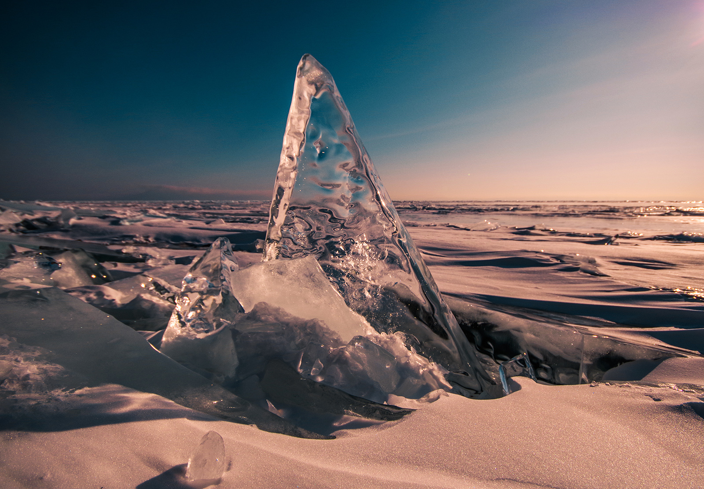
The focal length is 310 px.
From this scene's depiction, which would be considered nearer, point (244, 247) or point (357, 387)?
point (357, 387)

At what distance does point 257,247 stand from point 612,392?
320cm

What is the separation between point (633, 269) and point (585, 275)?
2.24ft

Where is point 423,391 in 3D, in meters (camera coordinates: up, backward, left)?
(-0.36, -0.77, -0.17)

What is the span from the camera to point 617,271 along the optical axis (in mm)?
2613

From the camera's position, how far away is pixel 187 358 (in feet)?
2.65

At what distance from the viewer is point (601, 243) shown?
445 cm

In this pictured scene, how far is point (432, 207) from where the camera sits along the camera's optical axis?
2120cm

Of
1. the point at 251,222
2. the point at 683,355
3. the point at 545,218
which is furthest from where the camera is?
the point at 545,218

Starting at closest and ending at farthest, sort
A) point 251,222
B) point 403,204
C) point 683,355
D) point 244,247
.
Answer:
point 683,355 < point 244,247 < point 251,222 < point 403,204

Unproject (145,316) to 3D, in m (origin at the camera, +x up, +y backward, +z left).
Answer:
(-0.29, -1.25, 0.82)

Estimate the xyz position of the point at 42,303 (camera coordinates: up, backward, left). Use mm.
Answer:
(-149, -800, 787)

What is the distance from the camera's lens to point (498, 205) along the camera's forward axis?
80.9 ft

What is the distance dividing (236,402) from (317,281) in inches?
15.2

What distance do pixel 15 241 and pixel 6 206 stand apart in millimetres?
4601

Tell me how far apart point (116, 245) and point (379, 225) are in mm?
3456

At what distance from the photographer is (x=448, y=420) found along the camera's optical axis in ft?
2.12

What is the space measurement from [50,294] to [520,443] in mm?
1157

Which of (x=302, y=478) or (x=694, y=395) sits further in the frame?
(x=694, y=395)

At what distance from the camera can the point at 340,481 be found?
0.47 m

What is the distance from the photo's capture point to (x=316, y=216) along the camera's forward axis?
106cm

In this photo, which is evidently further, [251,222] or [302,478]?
[251,222]

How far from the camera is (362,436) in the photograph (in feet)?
1.94
